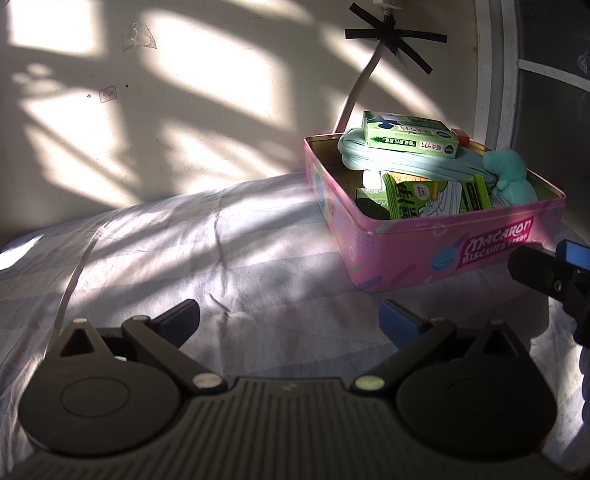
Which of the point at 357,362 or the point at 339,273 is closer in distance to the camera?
the point at 357,362

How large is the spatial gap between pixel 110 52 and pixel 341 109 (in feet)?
1.392

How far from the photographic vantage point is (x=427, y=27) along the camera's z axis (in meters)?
0.370

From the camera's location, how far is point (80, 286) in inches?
10.61

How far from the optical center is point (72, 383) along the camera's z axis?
0.046m

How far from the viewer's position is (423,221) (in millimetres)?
193

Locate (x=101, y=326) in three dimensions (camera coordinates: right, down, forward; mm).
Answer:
(-186, 88, 218)

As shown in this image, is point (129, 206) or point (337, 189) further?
point (129, 206)

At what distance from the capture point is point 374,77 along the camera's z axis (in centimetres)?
42.3

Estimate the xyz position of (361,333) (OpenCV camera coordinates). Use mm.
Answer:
(57, 74, 198)

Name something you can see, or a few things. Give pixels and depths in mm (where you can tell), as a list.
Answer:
- green snack packet (427, 199): 242 mm
- white cable (353, 96)
- light blue pouch (405, 162): 312 mm
- teal plush toy (512, 177): 259 mm
- wrinkled cloth (221, 258): 294 mm
- green box (409, 136): 307 mm

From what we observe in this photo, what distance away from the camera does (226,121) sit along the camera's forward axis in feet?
1.403

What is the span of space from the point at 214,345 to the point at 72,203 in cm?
47.3

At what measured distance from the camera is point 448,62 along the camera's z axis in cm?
41.6

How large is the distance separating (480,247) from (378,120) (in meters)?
0.214

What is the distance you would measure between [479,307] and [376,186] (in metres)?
0.185

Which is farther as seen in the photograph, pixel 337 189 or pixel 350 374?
pixel 337 189

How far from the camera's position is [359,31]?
0.368 m
